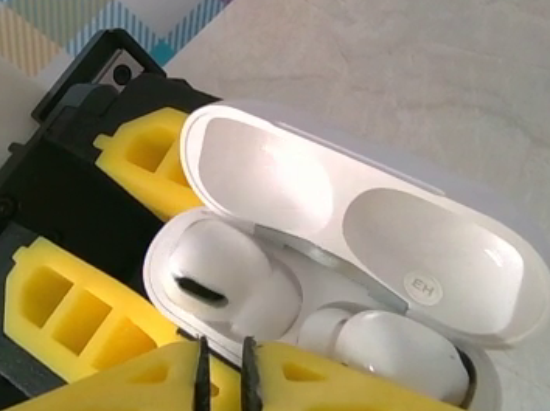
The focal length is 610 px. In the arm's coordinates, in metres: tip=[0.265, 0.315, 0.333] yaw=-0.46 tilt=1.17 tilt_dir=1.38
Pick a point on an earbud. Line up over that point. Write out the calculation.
Earbud: pixel (384, 343)
Where the gripper would land: (240, 379)
Offset right in the picture ≈ 0.025 m
Offset up in the picture ≈ 0.000 m
Picture right, in the arm's axes = (cos(yaw), sin(yaw)) = (cos(-0.46), sin(-0.46)) = (0.896, -0.444)
Picture up, in the arm's axes = (-sin(yaw), cos(yaw)) = (0.444, 0.896)
Move = offset right × picture right + offset up × picture up = 0.025 × (0.896, -0.444) + 0.000 × (0.444, 0.896) = (0.022, -0.011) m
New position = tip + move = (0.265, 0.315) + (0.022, -0.011) = (0.287, 0.304) m
Distance to move = √(0.022² + (-0.011)²) = 0.025 m
Lined up to begin with (within 0.02 m)? 0.025 ≥ 0.02, so no
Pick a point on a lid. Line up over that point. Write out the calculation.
Lid: pixel (426, 230)
Where the gripper would land: (240, 379)
Offset right in the picture ≈ 0.035 m
Offset up in the picture ≈ 0.013 m
Picture right, in the arm's axes = (cos(yaw), sin(yaw)) = (cos(-0.46), sin(-0.46)) = (0.896, -0.444)
Picture up, in the arm's axes = (-sin(yaw), cos(yaw)) = (0.444, 0.896)
Move = offset right × picture right + offset up × picture up = 0.035 × (0.896, -0.444) + 0.013 × (0.444, 0.896) = (0.037, -0.004) m
New position = tip + move = (0.265, 0.315) + (0.037, -0.004) = (0.302, 0.311) m
Distance to move = √(0.037² + (-0.004)²) = 0.037 m
Lined up to begin with (within 0.02 m)? 0.037 ≥ 0.02, so no
